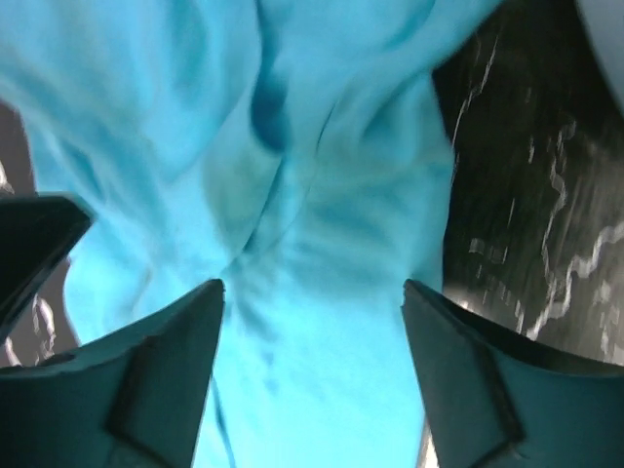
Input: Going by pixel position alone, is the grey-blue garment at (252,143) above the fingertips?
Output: yes
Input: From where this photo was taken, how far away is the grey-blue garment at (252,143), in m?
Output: 0.142
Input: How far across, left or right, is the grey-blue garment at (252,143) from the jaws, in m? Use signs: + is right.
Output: -0.022
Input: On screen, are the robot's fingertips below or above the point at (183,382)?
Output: above
